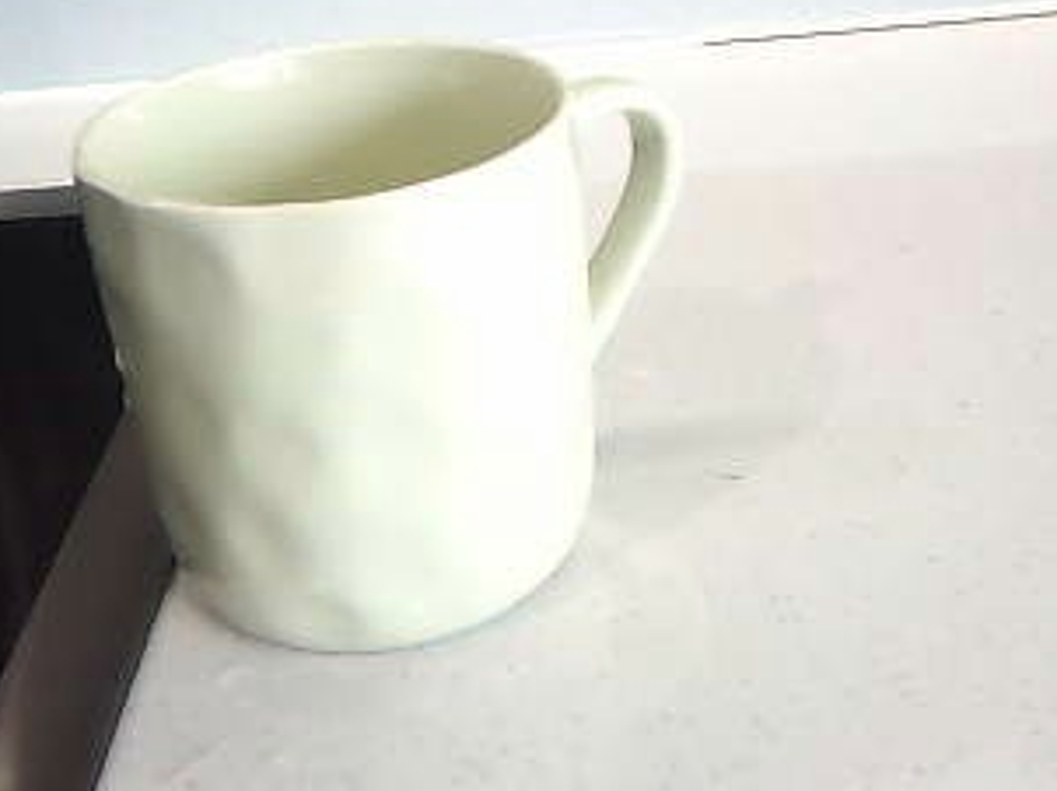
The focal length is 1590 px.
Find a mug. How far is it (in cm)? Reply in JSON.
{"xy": [351, 288], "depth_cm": 25.2}
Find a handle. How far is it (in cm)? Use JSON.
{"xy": [649, 166], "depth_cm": 33.9}
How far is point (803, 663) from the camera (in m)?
0.280
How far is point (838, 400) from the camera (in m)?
0.360
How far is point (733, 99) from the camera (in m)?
0.546
